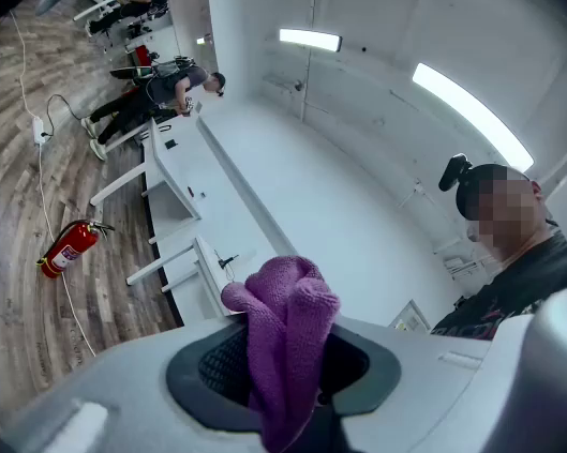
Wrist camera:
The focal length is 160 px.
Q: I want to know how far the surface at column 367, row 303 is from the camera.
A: 1343 millimetres
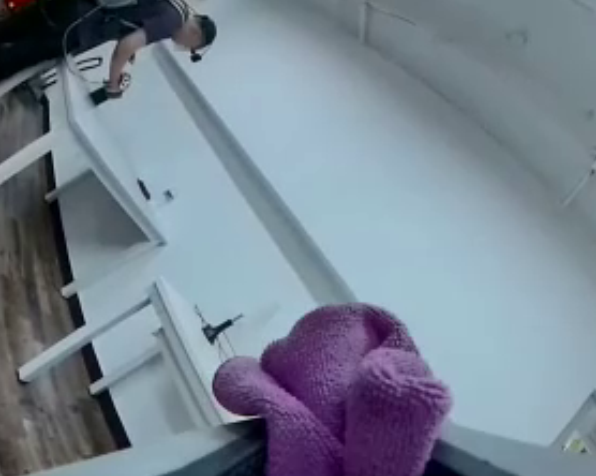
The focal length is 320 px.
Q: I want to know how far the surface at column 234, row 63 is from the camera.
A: 2647 millimetres
